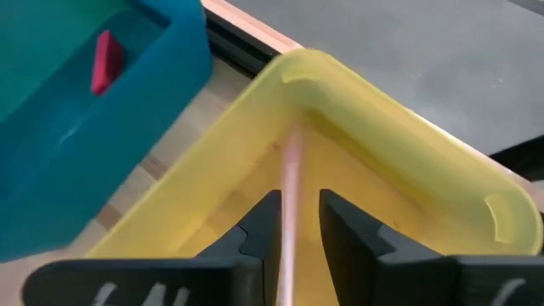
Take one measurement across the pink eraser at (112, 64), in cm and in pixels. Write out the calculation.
Physical size ≈ 2.3 cm
Opposite edges: (93, 61), (125, 66)
Size in the image = √((125 - 93)² + (66 - 61)²) = 32 px
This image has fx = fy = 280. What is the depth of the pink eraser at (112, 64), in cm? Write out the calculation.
Depth = focal length · physical size / size in the image = 280 · 2.3 / 32 = 20.1 cm
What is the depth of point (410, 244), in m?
0.065
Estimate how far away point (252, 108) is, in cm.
13.9
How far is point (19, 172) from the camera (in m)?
0.192
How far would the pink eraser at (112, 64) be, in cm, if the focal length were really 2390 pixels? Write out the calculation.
Depth = focal length · physical size / size in the image = 2390 · 2.3 / 32 = 171.8 cm
